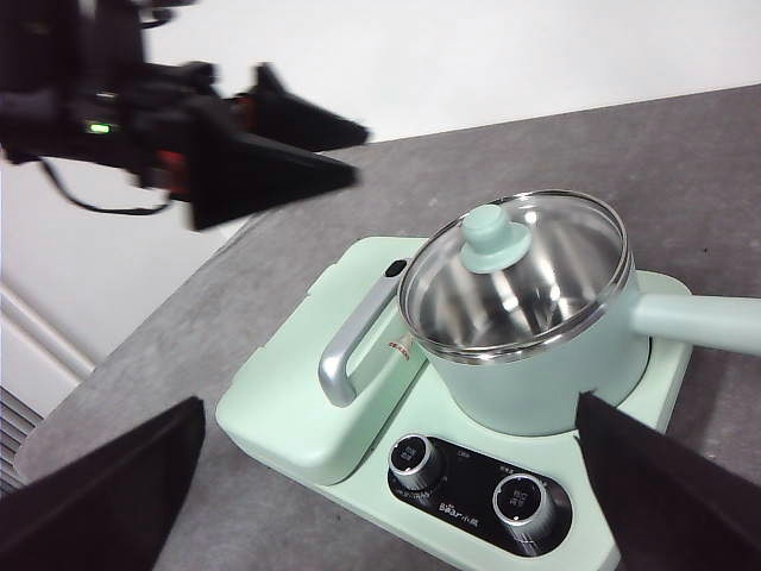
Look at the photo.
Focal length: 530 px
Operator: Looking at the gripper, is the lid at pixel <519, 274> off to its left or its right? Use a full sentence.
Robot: The lateral correction needed for the lid at pixel <519, 274> is to the right.
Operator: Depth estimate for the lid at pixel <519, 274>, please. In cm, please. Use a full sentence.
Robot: The depth of the lid at pixel <519, 274> is 33.7 cm.
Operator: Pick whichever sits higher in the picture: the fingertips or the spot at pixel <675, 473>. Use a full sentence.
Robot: In the picture, the fingertips appear higher than the spot at pixel <675, 473>.
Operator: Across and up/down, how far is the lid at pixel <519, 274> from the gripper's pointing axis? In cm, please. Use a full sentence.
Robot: The alignment correction needed for the lid at pixel <519, 274> in the gripper's own frame is 8.1 cm to the right and 4.4 cm down.
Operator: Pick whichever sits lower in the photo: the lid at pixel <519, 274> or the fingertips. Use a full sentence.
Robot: In the photo, the fingertips appear lower than the lid at pixel <519, 274>.
